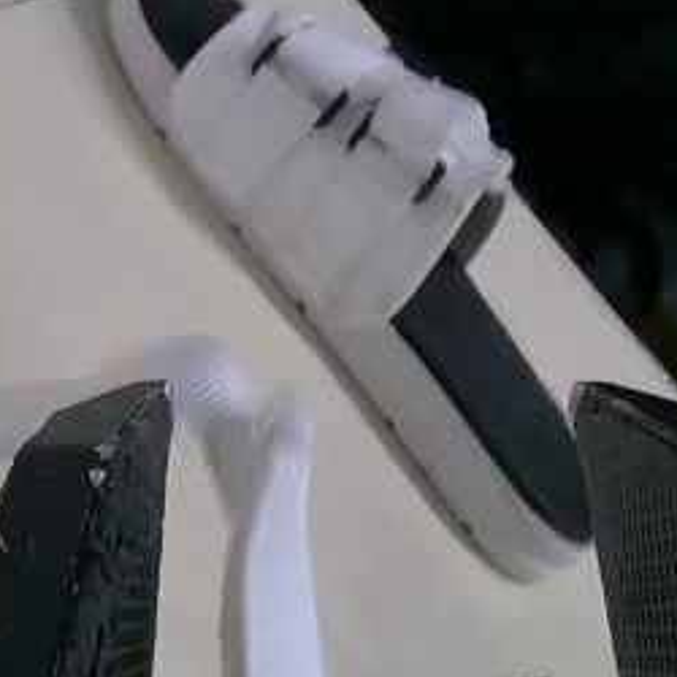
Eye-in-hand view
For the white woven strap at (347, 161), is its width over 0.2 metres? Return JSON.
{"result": false}
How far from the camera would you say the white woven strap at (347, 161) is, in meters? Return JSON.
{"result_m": 0.361}
